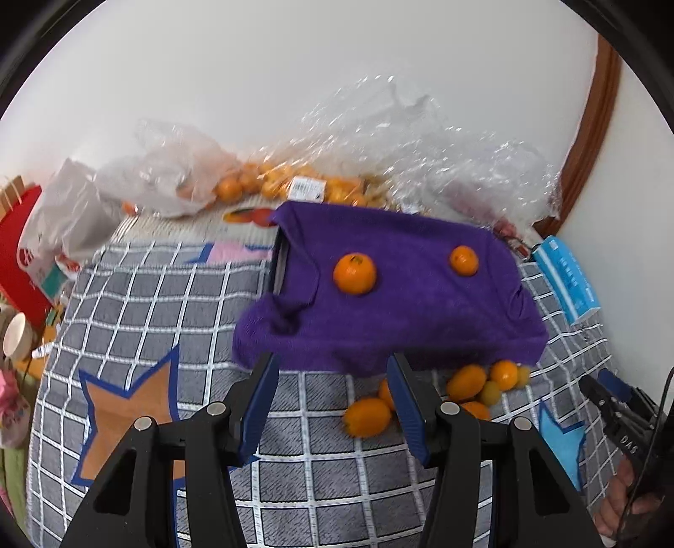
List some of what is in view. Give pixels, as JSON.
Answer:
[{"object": "red bag", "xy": [11, 257]}]

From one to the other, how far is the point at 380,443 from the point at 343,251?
223mm

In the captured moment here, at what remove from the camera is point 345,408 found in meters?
0.203

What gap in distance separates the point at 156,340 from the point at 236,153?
346mm

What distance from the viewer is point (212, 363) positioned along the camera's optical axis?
0.204m

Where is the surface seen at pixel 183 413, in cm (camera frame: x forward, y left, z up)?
(17.0, 12.3, -9.9)

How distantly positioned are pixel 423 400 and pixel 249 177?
0.406 meters

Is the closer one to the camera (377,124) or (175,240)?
(175,240)

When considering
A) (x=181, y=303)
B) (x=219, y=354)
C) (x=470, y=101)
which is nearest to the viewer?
(x=219, y=354)

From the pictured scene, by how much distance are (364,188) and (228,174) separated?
0.716 feet

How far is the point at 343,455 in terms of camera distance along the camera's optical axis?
6.90 inches

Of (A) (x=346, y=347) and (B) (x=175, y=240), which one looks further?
(B) (x=175, y=240)

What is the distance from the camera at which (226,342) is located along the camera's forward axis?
216 mm

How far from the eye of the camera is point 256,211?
0.357 metres

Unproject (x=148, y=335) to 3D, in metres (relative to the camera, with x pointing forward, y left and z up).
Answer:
(0.212, 0.185, -0.043)

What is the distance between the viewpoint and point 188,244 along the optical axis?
0.964 ft

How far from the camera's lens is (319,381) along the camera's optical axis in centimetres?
21.4

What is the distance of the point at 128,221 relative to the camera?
0.315 meters
